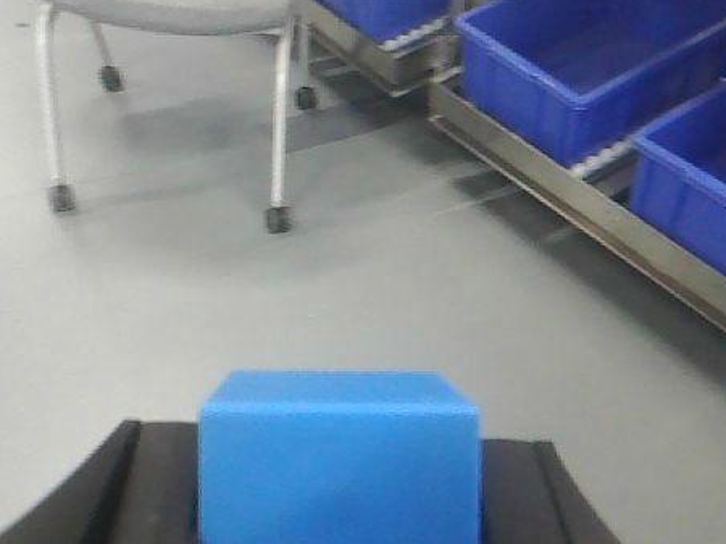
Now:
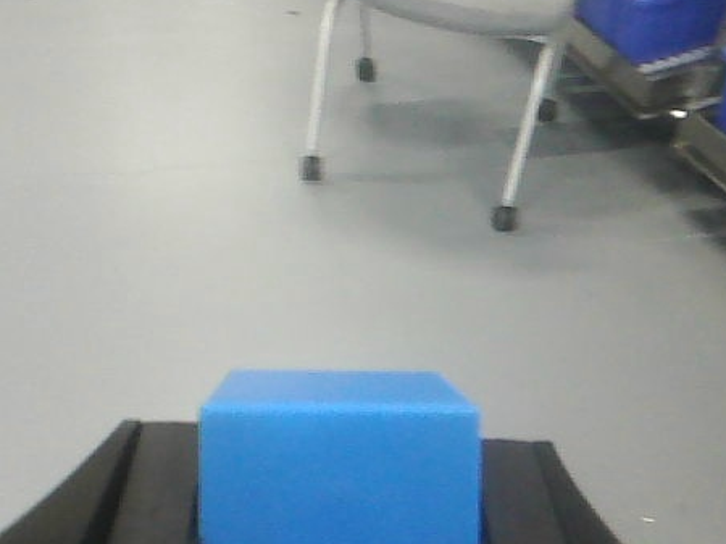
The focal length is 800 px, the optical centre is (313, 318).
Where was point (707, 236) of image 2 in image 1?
[475, 203]
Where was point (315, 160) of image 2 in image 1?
[63, 189]
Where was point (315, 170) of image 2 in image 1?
[66, 200]
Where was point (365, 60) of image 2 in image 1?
[108, 69]
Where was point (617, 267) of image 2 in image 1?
[394, 252]
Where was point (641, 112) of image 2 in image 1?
[393, 90]
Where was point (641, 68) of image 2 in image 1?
[385, 45]
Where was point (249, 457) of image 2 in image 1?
moved
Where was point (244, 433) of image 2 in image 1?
moved
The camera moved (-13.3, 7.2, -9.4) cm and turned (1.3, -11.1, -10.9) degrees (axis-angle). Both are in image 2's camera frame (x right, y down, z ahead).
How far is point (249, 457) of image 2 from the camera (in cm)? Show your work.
In image 1: it moved, so can't triangulate
Estimated depth ≈ 11.3 cm
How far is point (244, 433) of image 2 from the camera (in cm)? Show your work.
In image 1: it moved, so can't triangulate
Estimated depth ≈ 11.1 cm
